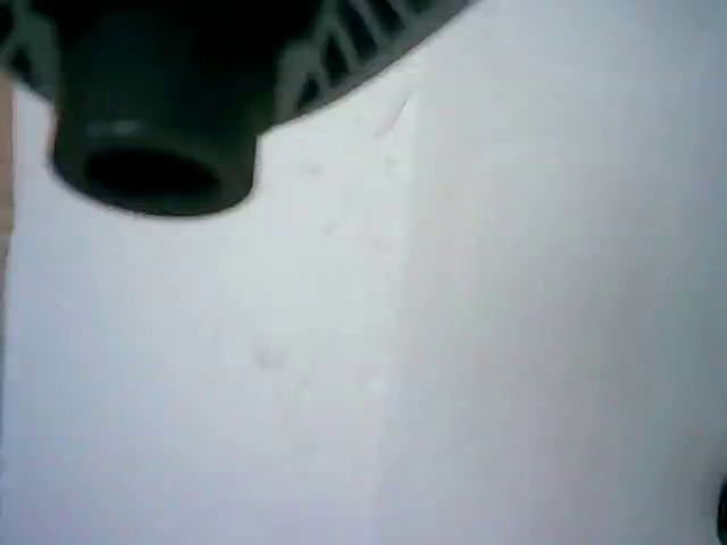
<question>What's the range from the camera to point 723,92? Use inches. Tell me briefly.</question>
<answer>In camera coordinates, point 723,92 has a depth of 5.7 in.</answer>
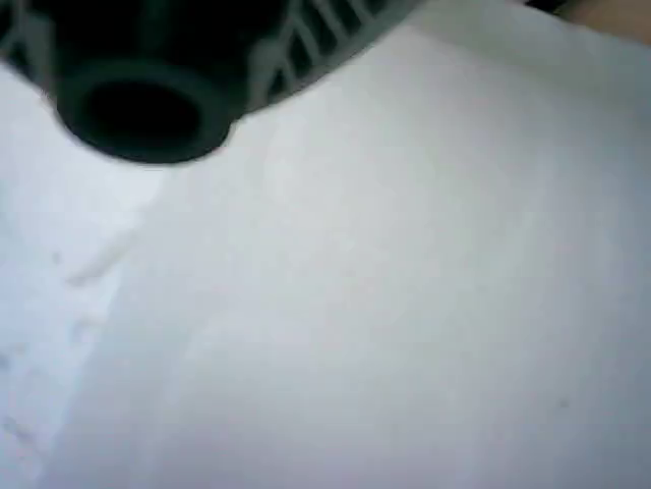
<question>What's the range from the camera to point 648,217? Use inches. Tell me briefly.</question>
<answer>In camera coordinates, point 648,217 has a depth of 5.3 in.</answer>
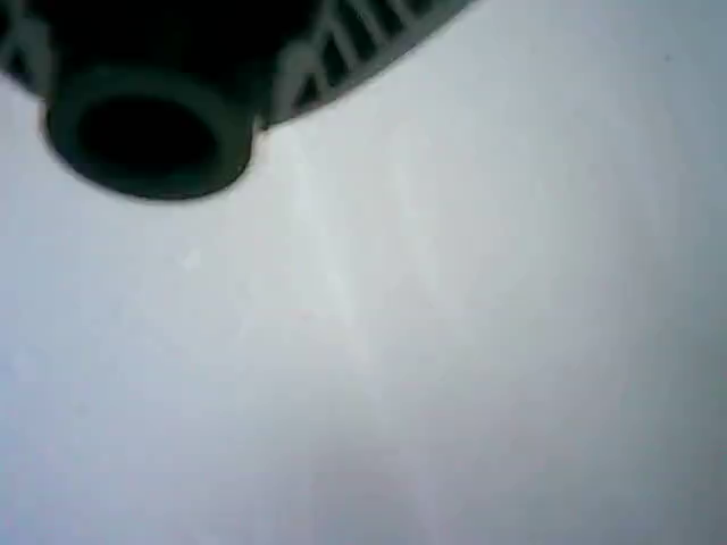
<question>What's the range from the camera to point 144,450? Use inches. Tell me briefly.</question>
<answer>In camera coordinates, point 144,450 has a depth of 5.0 in.</answer>
